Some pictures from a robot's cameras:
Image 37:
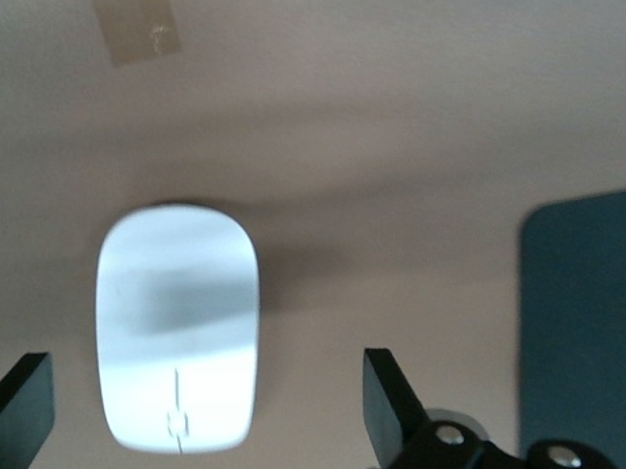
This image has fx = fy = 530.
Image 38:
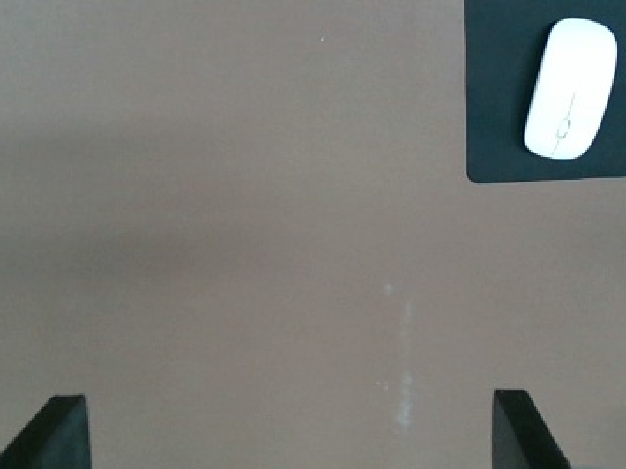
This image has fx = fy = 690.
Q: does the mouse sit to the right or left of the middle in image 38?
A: right
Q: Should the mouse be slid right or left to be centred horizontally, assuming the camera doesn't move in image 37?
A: right
